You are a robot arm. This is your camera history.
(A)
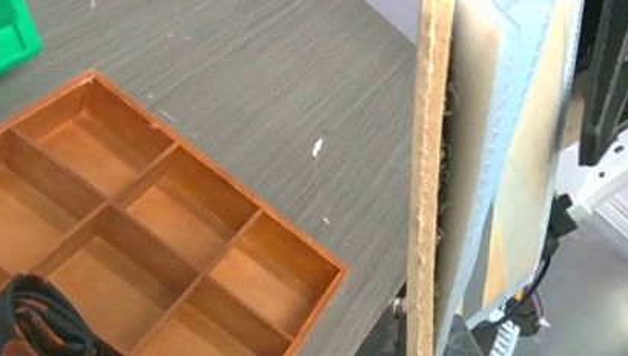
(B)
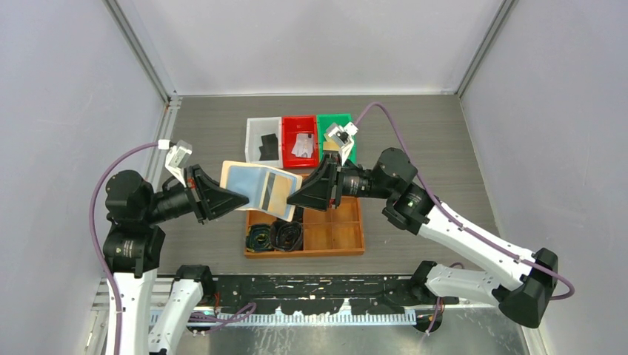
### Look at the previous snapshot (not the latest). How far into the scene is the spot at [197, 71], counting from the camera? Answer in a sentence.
It's roughly 27.0 inches from the lens.

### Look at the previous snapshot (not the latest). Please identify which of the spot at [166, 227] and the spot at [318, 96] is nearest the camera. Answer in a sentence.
The spot at [166, 227] sits closer.

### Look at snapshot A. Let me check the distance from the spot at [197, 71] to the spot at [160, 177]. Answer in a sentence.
It comes to 6.0 inches.

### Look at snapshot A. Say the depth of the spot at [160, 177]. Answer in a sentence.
It's 22.6 inches away.

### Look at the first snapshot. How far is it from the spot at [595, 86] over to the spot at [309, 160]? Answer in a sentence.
They're about 19.5 inches apart.

